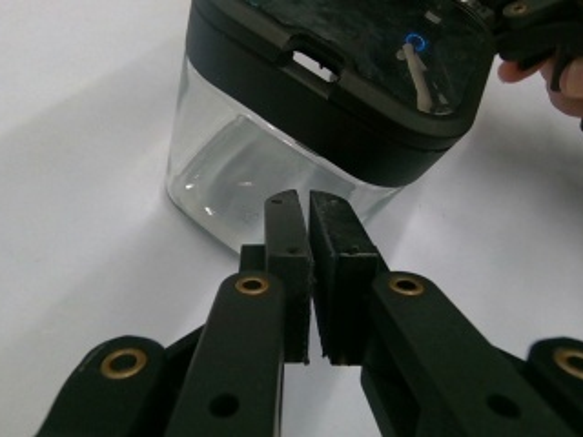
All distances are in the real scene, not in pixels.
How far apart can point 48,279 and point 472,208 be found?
199mm

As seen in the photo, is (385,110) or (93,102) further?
(93,102)

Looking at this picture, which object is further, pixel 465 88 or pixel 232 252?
pixel 232 252

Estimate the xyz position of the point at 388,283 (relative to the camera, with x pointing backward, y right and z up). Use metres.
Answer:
(-0.074, 0.018, -0.012)

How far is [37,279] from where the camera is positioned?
4.73 inches

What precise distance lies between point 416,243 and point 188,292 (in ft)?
0.352

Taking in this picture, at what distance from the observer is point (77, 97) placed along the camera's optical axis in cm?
16.4

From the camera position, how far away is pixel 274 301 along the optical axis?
0.069m

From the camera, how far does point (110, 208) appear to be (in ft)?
0.465

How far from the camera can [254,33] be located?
89 mm

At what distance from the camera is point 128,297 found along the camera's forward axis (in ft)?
0.417

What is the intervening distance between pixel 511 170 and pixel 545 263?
2.51 inches

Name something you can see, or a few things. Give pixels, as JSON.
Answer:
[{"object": "container", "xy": [279, 173]}]

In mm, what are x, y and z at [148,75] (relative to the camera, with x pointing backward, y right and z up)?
(-186, -69, 69)

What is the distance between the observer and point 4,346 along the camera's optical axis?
0.108 metres

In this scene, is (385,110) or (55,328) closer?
(385,110)

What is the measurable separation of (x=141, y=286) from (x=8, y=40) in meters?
0.135

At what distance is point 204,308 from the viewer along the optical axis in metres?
0.135
